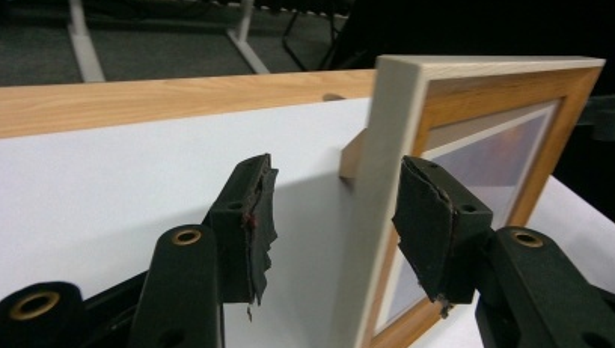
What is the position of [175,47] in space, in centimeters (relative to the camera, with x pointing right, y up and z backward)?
(-64.6, 62.0, -158.8)

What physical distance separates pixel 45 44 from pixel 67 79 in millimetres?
248

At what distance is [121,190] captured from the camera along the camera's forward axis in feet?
0.844

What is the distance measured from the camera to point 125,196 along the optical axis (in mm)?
255

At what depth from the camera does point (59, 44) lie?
1323mm

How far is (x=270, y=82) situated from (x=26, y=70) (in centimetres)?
121.0

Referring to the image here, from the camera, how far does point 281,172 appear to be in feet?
1.081

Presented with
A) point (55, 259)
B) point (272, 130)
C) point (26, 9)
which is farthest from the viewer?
point (26, 9)

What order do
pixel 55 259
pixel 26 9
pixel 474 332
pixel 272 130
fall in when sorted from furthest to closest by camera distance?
1. pixel 26 9
2. pixel 272 130
3. pixel 474 332
4. pixel 55 259

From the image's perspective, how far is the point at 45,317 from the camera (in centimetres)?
5.0

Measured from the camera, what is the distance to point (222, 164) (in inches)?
12.25

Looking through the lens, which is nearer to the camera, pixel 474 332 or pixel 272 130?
pixel 474 332

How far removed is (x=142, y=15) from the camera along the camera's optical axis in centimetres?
167.2

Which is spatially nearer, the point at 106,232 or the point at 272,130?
the point at 106,232

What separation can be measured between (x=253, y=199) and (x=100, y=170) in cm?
24.0

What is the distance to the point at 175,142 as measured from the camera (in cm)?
31.2

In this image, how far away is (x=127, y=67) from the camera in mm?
1367

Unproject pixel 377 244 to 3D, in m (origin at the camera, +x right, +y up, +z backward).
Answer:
(0.032, -0.032, -0.149)

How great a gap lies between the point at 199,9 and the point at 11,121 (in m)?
1.940

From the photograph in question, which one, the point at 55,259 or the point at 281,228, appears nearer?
the point at 55,259

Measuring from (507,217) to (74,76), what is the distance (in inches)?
58.34

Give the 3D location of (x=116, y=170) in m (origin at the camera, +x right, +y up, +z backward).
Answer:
(-0.158, 0.002, -0.269)

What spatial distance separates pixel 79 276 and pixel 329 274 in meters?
0.175
